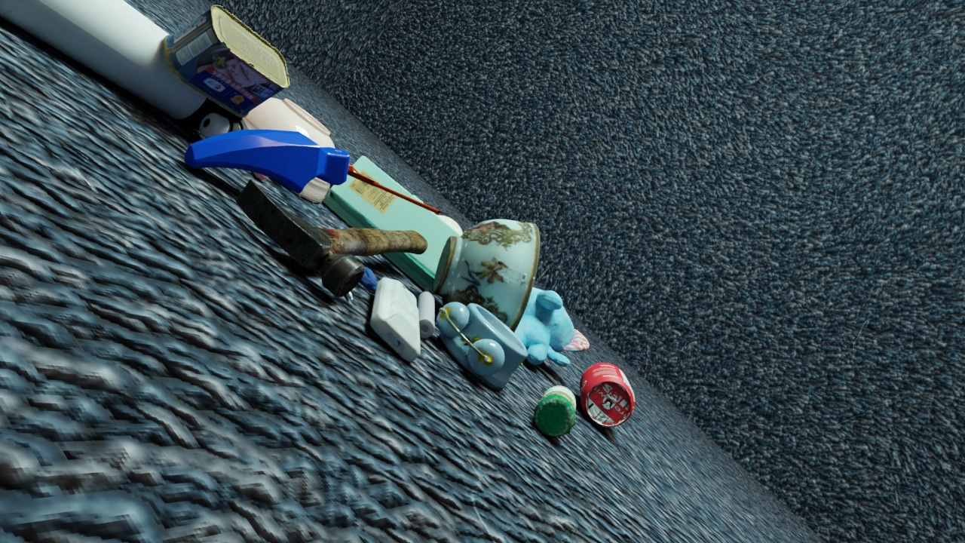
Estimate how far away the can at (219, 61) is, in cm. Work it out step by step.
Opposite edges: (183, 28), (271, 97)
Real size parallel to the image plane ≈ 10.3 cm
Size in the image = sqrt((271 - 183)^2 + (97 - 28)^2) = 112 px
Focal length ≈ 690 px
Distance = focal length * real size / size in the image = 690 * 10.3 / 112 = 63.5 cm
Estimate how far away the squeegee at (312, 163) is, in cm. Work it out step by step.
Opposite edges: (186, 148), (441, 211)
Real size parallel to the image plane ≈ 24.1 cm
Size in the image = sqrt((441 - 186)^2 + (211 - 148)^2) = 263 px
Distance = focal length * real size / size in the image = 690 * 24.1 / 263 = 63.2 cm
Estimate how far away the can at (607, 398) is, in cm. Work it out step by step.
Opposite edges: (607, 362), (607, 427)
Real size parallel to the image plane ≈ 9.4 cm
Size in the image = 427 - 362 = 65 px
Distance = focal length * real size / size in the image = 690 * 9.4 / 65 = 99.8 cm
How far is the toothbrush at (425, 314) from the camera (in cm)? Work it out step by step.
Opposite edges: (425, 291), (429, 337)
Real size parallel to the image plane ≈ 5.0 cm
Size in the image = sqrt((429 - 425)^2 + (337 - 291)^2) = 46 px
Distance = focal length * real size / size in the image = 690 * 5.0 / 46 = 75.0 cm
